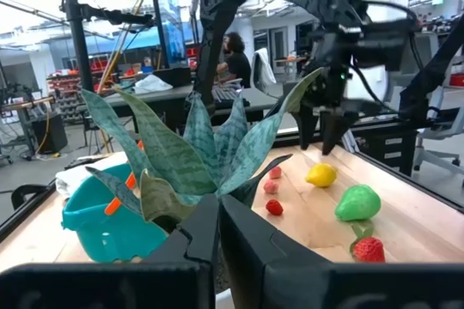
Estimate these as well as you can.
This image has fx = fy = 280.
> Relative to my gripper, is the basket at (118, 237) on the left or the right?
The basket at (118, 237)? left.
> Relative to my gripper, is the orange handle at (112, 207) on the left or the right?
The orange handle at (112, 207)? left.
> wrist camera: gripper needs up or down to point at the basket at (118, 237)?
Needs to go down.
